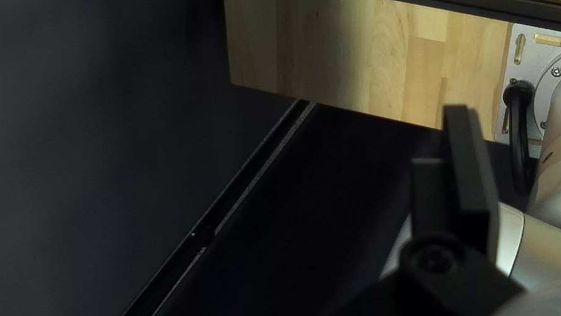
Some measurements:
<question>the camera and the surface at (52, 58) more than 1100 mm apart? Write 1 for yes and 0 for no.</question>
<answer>0</answer>
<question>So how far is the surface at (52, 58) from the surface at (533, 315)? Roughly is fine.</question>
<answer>Straight line: 58 cm.</answer>
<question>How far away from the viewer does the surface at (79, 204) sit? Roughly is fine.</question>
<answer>Somewhere near 68 cm.</answer>
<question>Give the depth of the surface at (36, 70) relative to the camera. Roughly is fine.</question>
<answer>Around 58 cm.</answer>
